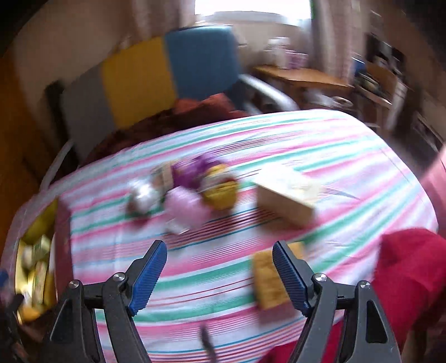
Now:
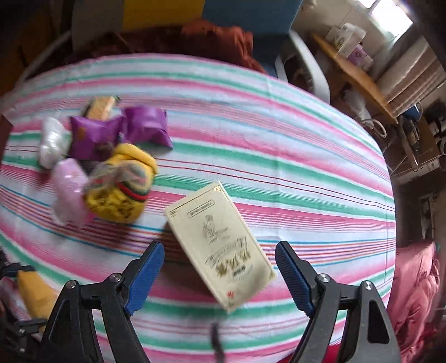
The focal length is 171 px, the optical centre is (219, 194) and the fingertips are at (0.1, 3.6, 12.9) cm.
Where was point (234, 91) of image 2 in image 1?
[242, 132]
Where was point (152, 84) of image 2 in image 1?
[192, 147]
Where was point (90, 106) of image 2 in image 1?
[160, 168]
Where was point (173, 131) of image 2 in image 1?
[226, 164]
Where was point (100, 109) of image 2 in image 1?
[170, 167]
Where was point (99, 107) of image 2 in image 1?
[169, 167]
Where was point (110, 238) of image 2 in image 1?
[220, 229]
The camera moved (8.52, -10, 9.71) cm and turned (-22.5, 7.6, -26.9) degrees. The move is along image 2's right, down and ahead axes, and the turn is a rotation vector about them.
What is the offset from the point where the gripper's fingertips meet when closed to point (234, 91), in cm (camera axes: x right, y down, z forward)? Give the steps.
Same point in image 1: (242, 132)
Lens distortion: too large to triangulate
Estimated depth ≈ 23.2 cm
Right of the camera ≈ 2.3 cm
Down from the camera ≈ -16.1 cm
From the fingertips = (right, down, depth) − fingertips = (2.3, -16.1, 23.2) − (0.1, 3.6, 12.9) = (2.2, -19.7, 10.3) cm
Between the fingers? no
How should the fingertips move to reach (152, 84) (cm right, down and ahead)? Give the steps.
Same point in image 1: (192, 147)
Lens distortion: too large to triangulate
Estimated depth ≈ 20.7 cm
Right of the camera ≈ -10.2 cm
Down from the camera ≈ -16.7 cm
From the fingertips = (right, down, depth) − fingertips = (-10.2, -16.7, 20.7) − (0.1, 3.6, 12.9) = (-10.3, -20.3, 7.8) cm
Between the fingers? no
